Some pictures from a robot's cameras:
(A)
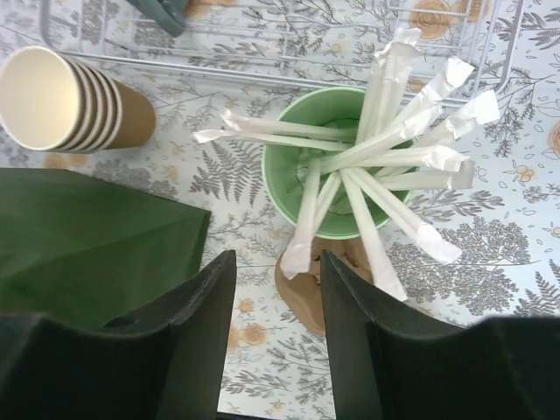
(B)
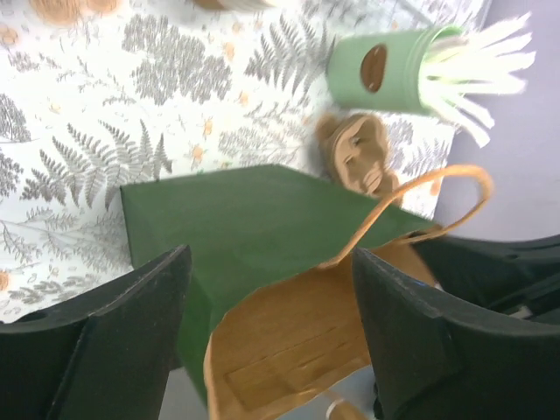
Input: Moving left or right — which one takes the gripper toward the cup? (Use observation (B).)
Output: right
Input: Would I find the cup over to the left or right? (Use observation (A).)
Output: left
